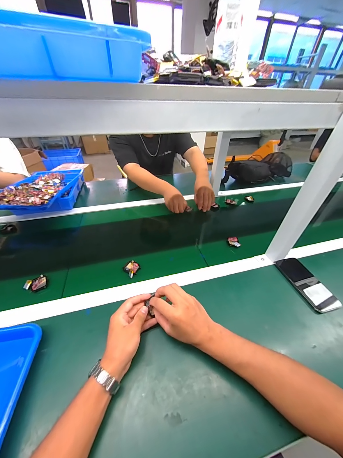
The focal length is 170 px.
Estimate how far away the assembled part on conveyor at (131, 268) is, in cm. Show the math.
Edge pixels: (139, 264), (128, 276)
Real size ≈ 4.6 cm
Size in the image = √((139 − 128)² + (276 − 264)²) = 16 px
Distance from the camera = focal length × real size / size in the image = 170 × 4.6 / 16 = 48.9 cm
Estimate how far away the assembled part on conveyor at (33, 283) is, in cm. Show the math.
Edge pixels: (23, 289), (47, 279)
Real size ≈ 7.0 cm
Size in the image = √((47 − 23)² + (289 − 279)²) = 26 px
Distance from the camera = focal length × real size / size in the image = 170 × 7.0 / 26 = 45.8 cm
